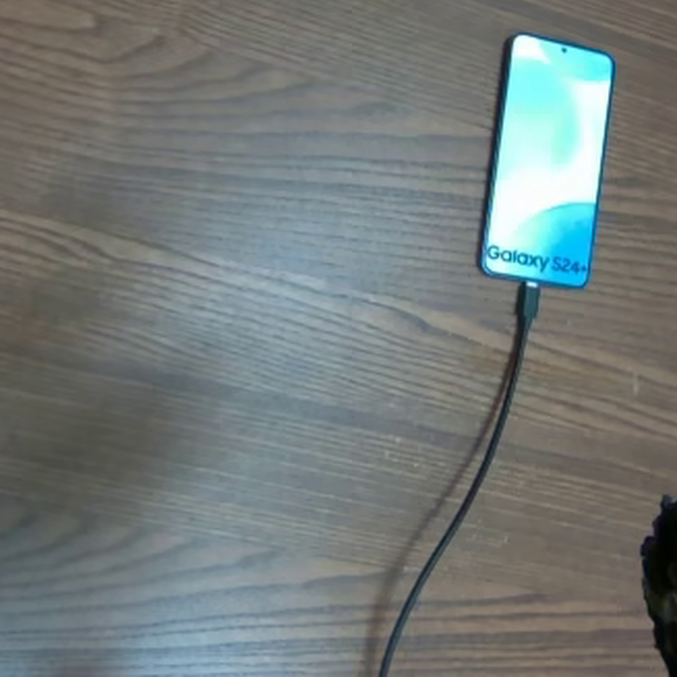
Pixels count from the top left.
Length of the phone at <555, 106> in cm?
=> ~15.6 cm
Find the distance between the phone at <555, 106> and the camera. In cm, please.
=> ~43.1 cm
